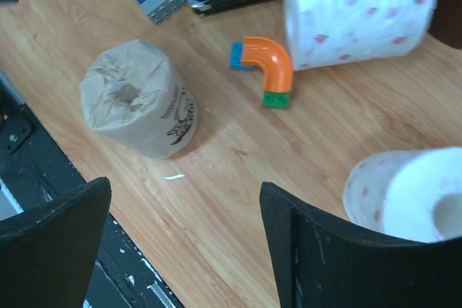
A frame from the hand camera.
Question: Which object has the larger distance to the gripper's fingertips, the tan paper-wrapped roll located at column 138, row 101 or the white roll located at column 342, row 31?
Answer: white roll

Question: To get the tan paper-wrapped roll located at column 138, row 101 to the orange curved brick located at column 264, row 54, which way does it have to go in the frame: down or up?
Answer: up

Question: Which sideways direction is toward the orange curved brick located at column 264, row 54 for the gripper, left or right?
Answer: right

